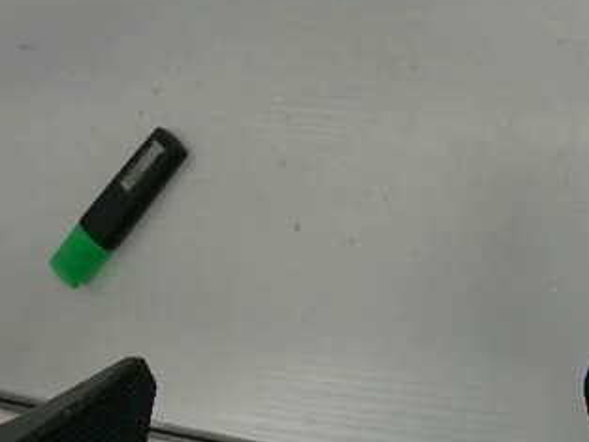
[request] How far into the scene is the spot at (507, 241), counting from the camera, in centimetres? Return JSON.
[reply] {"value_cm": 33.8}
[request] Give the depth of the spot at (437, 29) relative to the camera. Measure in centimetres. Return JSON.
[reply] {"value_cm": 36.6}
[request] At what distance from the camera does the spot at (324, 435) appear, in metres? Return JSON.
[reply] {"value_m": 0.369}
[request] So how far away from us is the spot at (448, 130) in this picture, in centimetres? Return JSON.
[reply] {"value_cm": 35.7}
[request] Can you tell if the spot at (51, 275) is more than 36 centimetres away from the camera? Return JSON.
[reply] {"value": true}
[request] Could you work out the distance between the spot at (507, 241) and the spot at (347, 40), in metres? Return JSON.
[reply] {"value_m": 0.135}
